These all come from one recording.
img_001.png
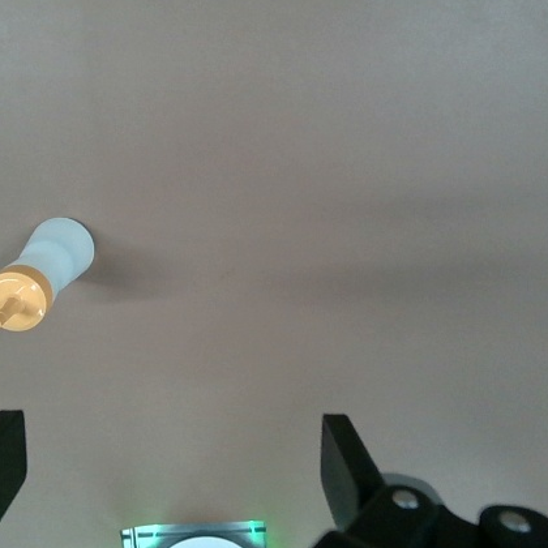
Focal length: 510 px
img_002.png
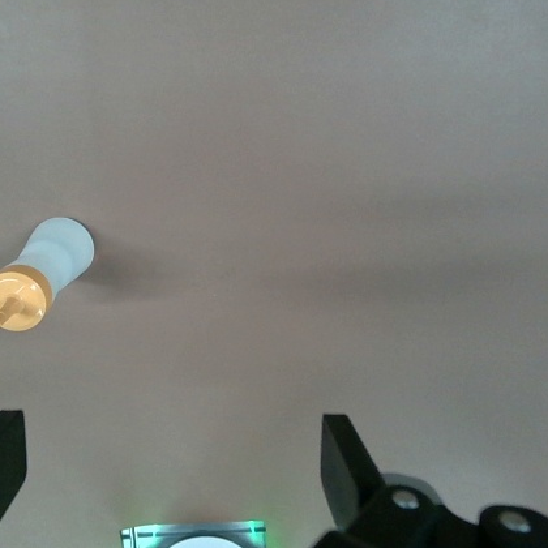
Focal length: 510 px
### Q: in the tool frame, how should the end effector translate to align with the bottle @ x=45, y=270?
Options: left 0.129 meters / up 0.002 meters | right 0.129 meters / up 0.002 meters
left 0.129 meters / up 0.002 meters

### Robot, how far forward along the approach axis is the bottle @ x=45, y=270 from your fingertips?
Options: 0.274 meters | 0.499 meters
0.274 meters

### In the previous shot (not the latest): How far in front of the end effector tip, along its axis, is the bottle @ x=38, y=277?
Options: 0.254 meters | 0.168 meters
0.254 meters

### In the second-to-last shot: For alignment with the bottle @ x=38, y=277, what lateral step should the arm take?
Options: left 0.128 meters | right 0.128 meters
left 0.128 meters

